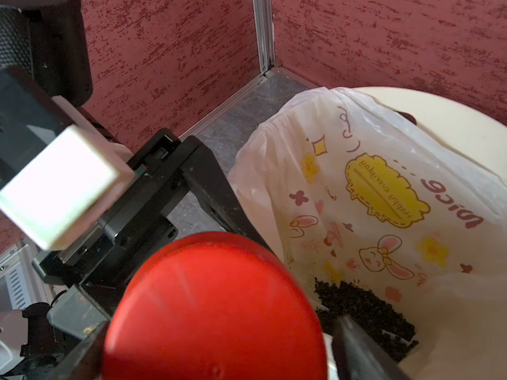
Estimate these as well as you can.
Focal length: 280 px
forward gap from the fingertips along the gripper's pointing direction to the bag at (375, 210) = 0.244 m
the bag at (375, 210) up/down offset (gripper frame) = down: 0.107 m
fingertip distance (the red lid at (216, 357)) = 0.021 m
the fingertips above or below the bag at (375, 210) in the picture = below
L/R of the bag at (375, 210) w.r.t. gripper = right
